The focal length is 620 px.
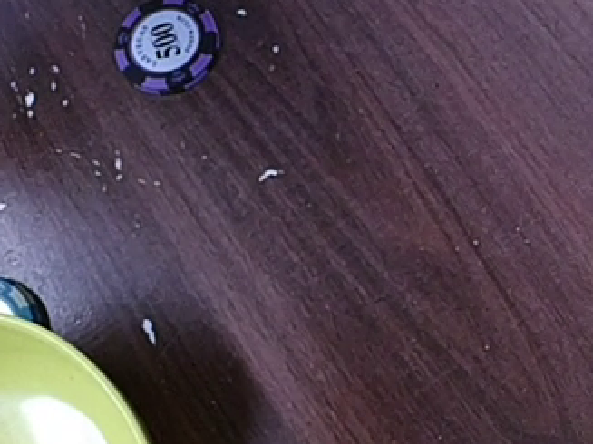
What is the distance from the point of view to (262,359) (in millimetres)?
203

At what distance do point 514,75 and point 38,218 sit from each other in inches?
7.36

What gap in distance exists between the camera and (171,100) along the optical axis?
223 millimetres

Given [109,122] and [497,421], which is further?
[109,122]

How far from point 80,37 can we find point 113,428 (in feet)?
0.500

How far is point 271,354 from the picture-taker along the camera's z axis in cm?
20.4

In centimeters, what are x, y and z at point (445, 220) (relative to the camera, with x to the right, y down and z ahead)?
(5.2, -0.1, 21.0)

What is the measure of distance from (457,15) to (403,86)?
3.9 centimetres

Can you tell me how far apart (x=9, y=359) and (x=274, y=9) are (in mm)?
159

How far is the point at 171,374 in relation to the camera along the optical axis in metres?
0.204

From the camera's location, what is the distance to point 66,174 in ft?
0.719

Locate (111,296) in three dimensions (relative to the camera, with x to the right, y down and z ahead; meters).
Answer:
(-0.065, 0.026, 0.210)

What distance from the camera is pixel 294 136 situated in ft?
0.716

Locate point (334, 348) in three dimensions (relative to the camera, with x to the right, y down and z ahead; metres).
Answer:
(0.013, 0.042, 0.203)

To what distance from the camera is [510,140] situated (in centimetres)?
21.5

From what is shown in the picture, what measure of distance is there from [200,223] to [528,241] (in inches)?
4.56

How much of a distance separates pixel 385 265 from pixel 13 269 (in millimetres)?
136

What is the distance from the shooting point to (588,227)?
207 millimetres

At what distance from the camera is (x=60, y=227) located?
0.706ft

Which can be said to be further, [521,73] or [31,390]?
[521,73]

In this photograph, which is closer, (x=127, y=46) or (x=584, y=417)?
(x=584, y=417)
